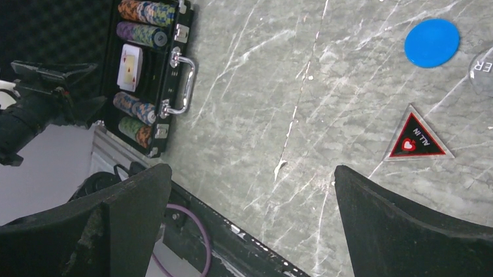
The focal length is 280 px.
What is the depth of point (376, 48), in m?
0.332
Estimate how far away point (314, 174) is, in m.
0.379
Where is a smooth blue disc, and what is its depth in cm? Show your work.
Position in the image: (431, 42)
Opposite edges: (421, 21), (442, 63)
Size in the image = √((442 - 421)² + (63 - 21)²) = 47 px
True size ≈ 5.1 cm
Depth = focal length × true size / size in the image = 280 × 5.1 / 47 = 30.4 cm
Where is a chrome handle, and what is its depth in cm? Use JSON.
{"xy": [189, 86], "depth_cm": 51.5}
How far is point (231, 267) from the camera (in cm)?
46.1
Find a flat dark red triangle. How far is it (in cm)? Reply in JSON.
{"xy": [416, 140], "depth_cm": 30.6}
